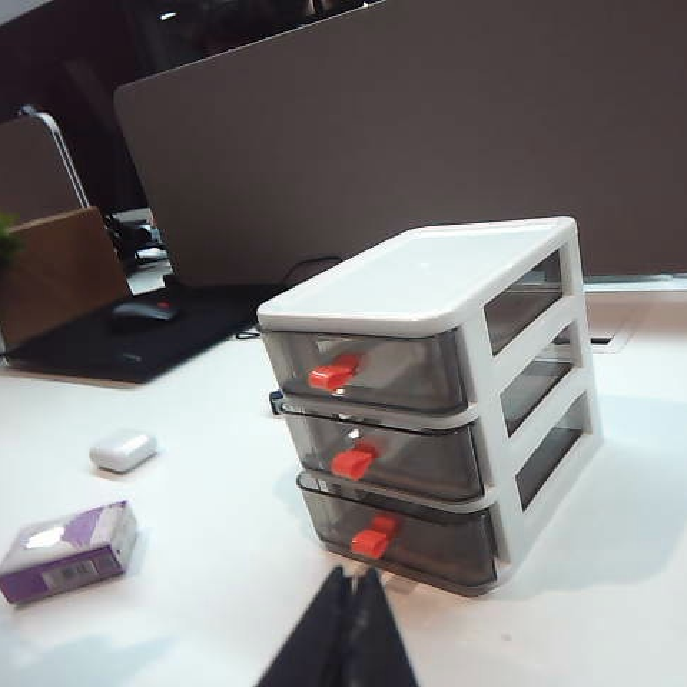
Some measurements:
In the direction the gripper is pointing, how far off is the drawer near (431, 401), in millimeters? Use a full sentence.
Along where the gripper points, the separation between its tips and the drawer near (431, 401) is 187 mm.
Current distance from fingertips to the pack near (66, 551), in millimeters? Use a full sentence.
From the end effector fingertips to the pack near (66, 551) it is 396 mm.
left or right to line up w/ the drawer near (431, 401)? Use a full sentence.
Aligning the TCP with the drawer near (431, 401) requires a shift to the right.
